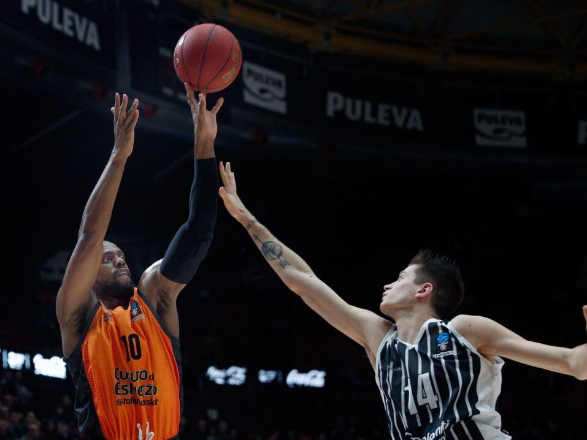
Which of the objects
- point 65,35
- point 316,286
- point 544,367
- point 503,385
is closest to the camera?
point 544,367

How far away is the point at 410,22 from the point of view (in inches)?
673

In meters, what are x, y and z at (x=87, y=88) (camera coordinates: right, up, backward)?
(-2.95, 1.88, -11.22)

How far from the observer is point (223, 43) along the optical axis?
4.97 meters

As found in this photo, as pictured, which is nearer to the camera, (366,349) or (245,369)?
(366,349)

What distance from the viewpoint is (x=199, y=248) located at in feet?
12.2

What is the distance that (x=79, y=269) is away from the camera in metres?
3.47

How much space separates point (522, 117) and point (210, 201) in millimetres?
12713

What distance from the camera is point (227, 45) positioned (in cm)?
499

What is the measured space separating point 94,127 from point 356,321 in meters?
11.2

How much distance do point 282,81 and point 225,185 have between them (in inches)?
386

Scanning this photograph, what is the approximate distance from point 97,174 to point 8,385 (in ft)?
14.4

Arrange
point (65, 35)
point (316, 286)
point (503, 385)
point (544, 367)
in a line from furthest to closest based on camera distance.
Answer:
1. point (503, 385)
2. point (65, 35)
3. point (316, 286)
4. point (544, 367)

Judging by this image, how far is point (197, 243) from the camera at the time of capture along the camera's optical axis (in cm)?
372

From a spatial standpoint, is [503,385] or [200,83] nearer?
[200,83]

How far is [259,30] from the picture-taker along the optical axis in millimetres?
15632

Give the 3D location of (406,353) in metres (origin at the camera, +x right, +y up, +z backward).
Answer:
(0.47, -0.56, -3.27)

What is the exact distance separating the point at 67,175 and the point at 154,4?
4.24 m

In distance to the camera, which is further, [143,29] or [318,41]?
[318,41]

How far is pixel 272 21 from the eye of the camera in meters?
15.6

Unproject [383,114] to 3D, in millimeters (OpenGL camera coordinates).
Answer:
(1696, 1978, -14695)

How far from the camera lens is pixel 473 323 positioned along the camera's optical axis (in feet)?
10.4

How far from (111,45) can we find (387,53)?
295 inches
